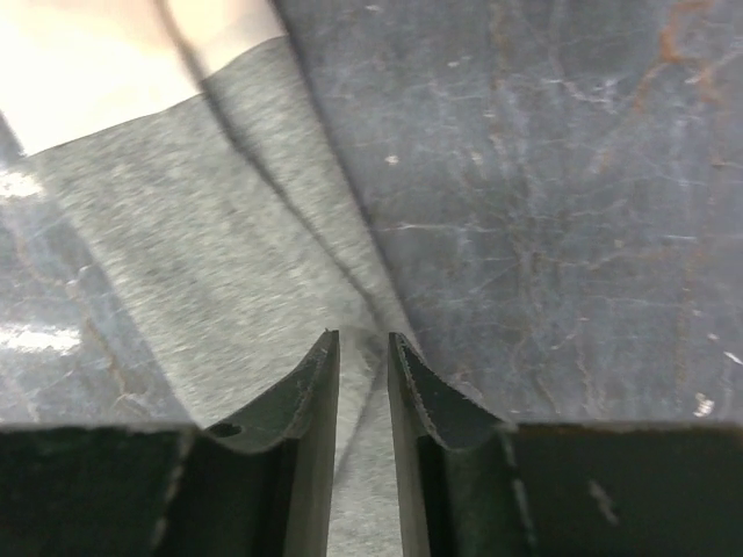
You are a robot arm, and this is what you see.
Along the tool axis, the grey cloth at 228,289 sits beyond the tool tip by 0.7 in.
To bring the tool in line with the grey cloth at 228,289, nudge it left.
